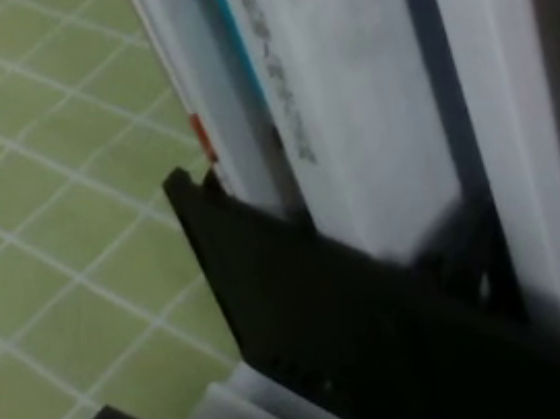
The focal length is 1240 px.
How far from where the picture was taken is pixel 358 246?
0.313 metres

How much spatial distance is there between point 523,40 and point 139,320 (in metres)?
0.243

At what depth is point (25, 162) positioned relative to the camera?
56.1 centimetres

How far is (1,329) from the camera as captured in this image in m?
0.492

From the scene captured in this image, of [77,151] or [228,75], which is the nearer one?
[228,75]

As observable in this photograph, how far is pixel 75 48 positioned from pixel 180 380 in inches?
8.86

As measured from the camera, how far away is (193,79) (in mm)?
304

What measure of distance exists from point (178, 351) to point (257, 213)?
139 mm

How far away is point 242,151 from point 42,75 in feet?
0.997

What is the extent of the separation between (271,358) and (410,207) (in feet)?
0.306

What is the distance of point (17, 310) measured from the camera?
1.629 ft

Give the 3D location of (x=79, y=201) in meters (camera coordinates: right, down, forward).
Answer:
(-0.086, -0.004, 0.532)

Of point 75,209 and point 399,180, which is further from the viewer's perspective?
point 75,209

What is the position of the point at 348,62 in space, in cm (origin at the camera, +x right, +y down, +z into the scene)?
(1.5, -3.3, 27.9)

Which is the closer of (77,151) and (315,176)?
(315,176)

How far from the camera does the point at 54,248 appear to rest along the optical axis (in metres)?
0.515

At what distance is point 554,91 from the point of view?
0.923ft

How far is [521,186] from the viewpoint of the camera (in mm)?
298

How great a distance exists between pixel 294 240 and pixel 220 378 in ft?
0.442

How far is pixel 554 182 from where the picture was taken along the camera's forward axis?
0.978 feet

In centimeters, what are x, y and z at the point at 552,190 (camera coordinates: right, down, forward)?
(6.3, -0.4, 29.9)
